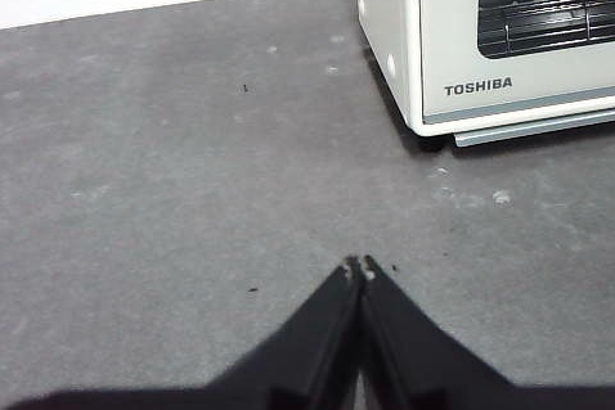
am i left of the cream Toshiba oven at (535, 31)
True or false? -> True
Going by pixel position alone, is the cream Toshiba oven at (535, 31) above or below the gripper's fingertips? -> Above
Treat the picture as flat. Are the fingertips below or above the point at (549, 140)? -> Below
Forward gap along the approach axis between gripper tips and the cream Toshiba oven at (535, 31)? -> 23.4 cm
